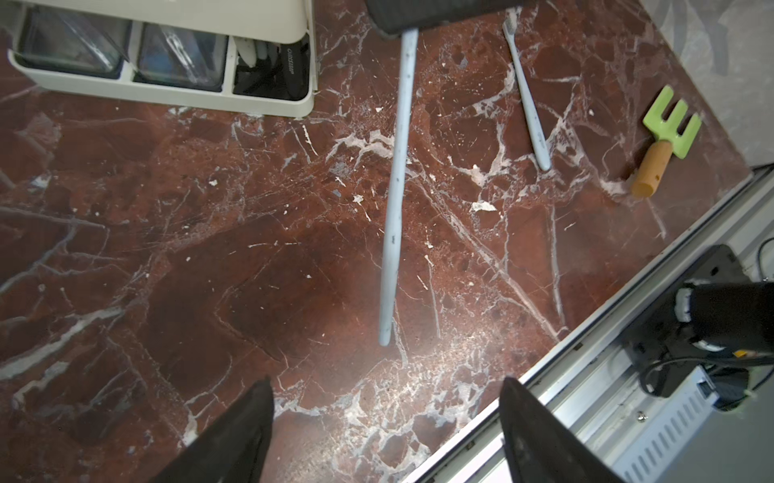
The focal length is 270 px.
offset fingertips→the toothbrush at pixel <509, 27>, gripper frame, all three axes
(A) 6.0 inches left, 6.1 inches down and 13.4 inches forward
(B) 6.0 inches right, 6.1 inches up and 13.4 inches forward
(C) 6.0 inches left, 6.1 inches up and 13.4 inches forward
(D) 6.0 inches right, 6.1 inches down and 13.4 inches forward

(B)

